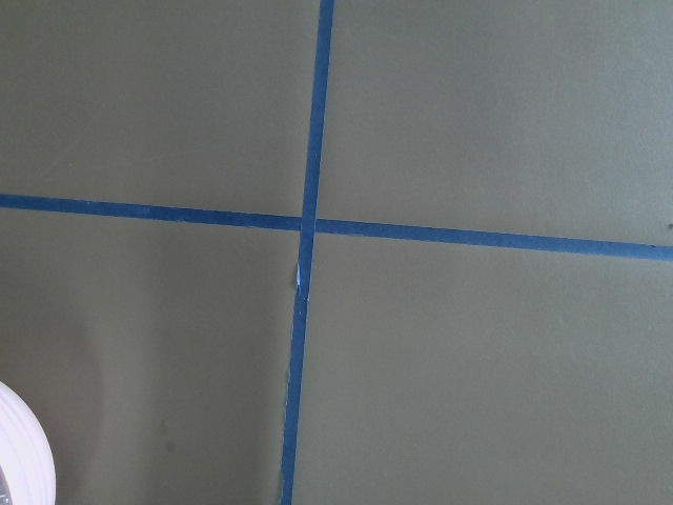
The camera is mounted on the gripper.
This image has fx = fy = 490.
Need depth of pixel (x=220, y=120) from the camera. It's about 35.3 centimetres away.
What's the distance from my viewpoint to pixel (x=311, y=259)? Pixel (x=311, y=259) sits about 35.2 centimetres away.
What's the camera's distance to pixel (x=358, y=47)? Roughly 35.1 centimetres.
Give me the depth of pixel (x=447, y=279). Approximately 35.1 centimetres.
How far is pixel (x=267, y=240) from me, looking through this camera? That's 35.3 centimetres.
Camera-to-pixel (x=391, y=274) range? It's about 35.1 centimetres away.
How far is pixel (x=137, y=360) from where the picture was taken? The camera is 35.5 centimetres from pixel (x=137, y=360).
